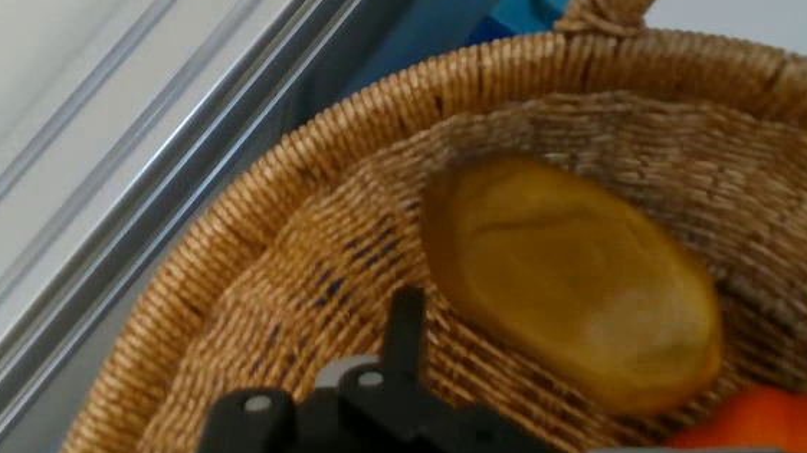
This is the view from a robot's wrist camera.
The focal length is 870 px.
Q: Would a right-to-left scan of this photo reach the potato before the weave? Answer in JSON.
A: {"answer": "yes"}
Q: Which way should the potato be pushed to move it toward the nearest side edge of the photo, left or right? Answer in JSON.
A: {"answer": "right"}
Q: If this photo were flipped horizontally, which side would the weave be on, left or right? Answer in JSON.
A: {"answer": "right"}
